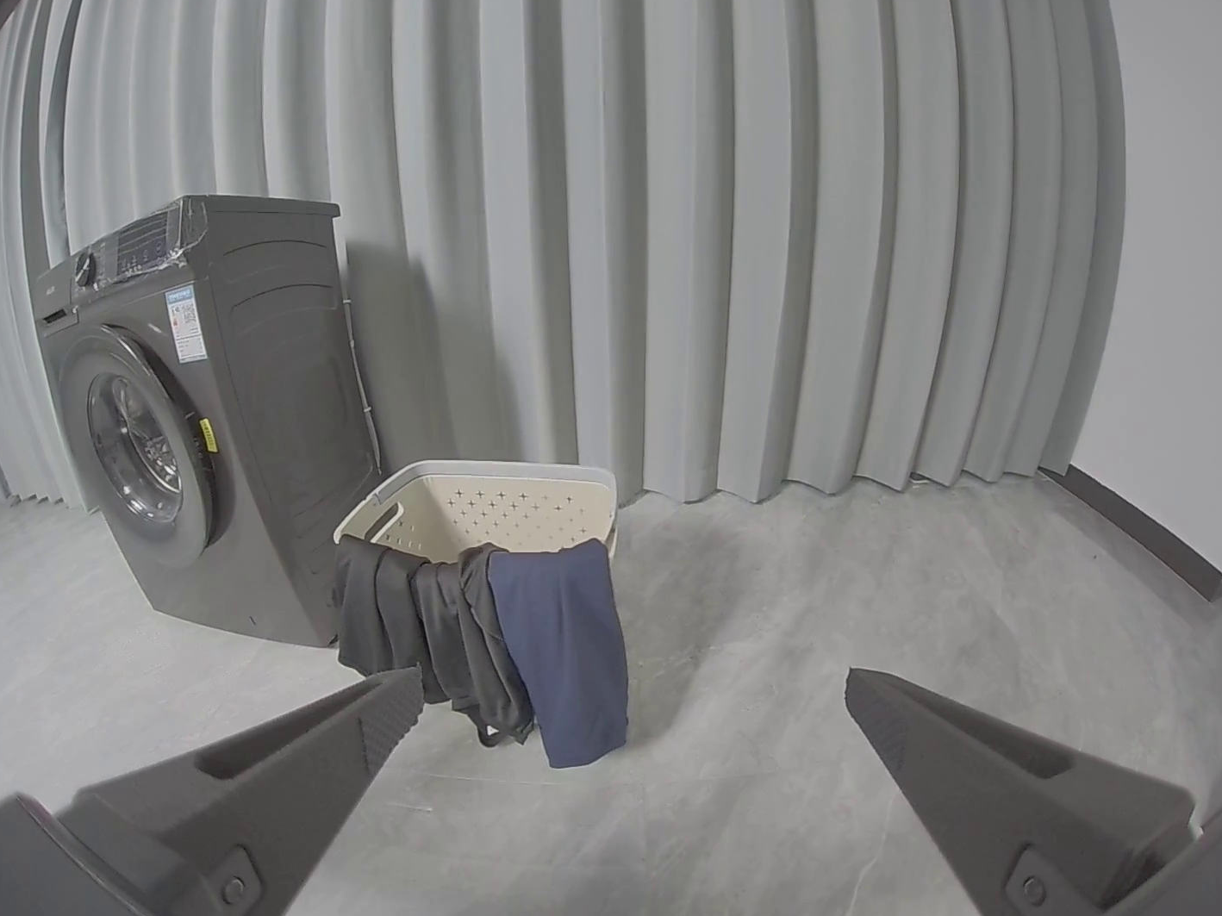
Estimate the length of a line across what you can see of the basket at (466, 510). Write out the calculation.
True size ≈ 40.7 cm
Endpoints: (352, 510), (615, 510)
Apparent size = 615 - 352 = 263 px
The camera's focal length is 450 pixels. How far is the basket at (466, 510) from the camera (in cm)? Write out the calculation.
Depth = focal length · true size / apparent size = 450 · 40.7 / 263 = 69.6 cm
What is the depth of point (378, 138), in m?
0.86
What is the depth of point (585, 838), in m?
0.48
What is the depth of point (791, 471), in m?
1.29
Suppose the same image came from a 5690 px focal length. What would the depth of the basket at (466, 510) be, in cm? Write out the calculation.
Depth = focal length · true size / apparent size = 5690 · 40.7 / 263 = 880.5 cm
